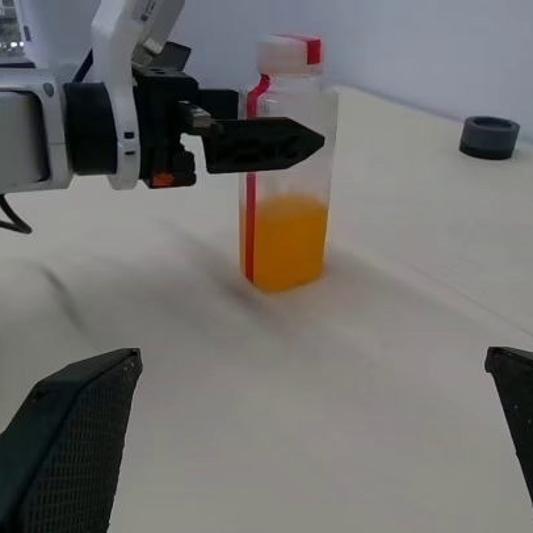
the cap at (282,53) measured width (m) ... 0.022
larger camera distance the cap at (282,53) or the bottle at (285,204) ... bottle
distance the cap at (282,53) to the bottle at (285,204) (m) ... 0.091
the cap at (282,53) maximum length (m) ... 0.037
